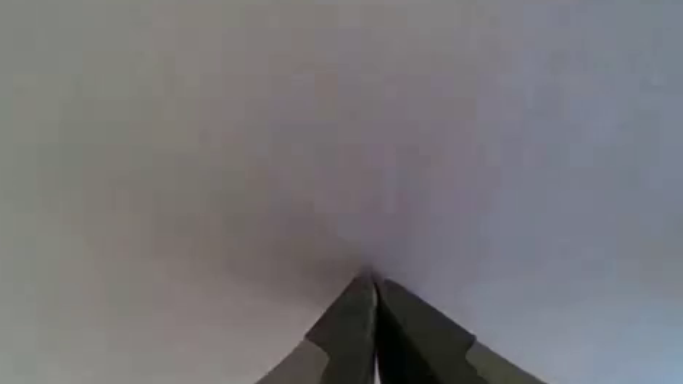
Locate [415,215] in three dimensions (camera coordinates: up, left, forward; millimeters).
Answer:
(-5, -16, 102)

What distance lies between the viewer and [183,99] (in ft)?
0.30

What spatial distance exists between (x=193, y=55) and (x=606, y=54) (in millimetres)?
83

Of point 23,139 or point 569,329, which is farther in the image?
point 569,329

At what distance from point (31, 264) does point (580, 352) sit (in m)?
0.13

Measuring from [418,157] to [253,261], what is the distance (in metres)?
0.04

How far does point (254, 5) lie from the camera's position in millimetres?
91

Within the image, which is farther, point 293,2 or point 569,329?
point 569,329

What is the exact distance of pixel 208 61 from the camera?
92 millimetres

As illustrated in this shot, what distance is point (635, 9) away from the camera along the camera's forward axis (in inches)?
3.82

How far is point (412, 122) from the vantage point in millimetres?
98

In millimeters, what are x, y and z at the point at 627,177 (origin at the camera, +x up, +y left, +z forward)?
(3, -63, 105)

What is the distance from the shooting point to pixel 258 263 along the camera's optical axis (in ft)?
0.33

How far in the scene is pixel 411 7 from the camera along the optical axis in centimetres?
9.3

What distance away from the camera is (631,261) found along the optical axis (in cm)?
11.1

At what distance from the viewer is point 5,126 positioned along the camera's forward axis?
0.09 metres

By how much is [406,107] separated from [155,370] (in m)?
0.08

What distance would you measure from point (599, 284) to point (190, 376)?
9.9cm

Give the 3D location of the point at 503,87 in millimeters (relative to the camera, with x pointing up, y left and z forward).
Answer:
(21, -33, 98)

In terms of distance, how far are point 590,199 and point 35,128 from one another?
117 millimetres
